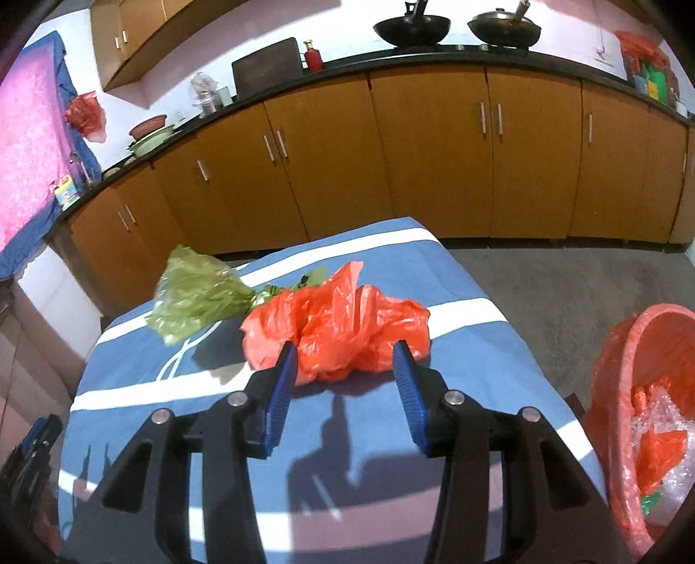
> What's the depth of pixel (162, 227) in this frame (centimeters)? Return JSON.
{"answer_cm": 114.8}
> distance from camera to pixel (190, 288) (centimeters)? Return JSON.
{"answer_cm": 19.6}
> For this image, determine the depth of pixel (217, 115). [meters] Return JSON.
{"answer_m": 0.817}
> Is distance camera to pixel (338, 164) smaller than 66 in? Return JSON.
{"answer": true}
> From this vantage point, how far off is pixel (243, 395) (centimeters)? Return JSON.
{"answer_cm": 7.4}
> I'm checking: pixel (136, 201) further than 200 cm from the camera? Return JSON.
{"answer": false}
